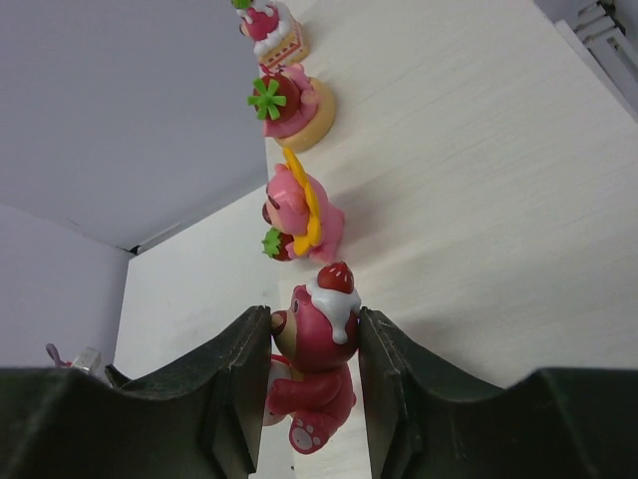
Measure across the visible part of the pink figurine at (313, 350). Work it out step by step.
Physical size ≈ 6.1 cm
Opposite edges: (306, 453), (320, 270)
Size in pixels = √((320 - 306)² + (453 - 270)²) = 184 px
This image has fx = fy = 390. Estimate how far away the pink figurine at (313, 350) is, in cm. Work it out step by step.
Distance = focal length · physical size / size in pixels = 390 · 6.1 / 184 = 12.9 cm
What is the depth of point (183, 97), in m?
0.71
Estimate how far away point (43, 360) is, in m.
0.85
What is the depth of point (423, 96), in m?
0.22
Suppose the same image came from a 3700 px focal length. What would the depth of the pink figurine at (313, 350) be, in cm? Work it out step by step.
Distance = focal length · physical size / size in pixels = 3700 · 6.1 / 184 = 122.7 cm
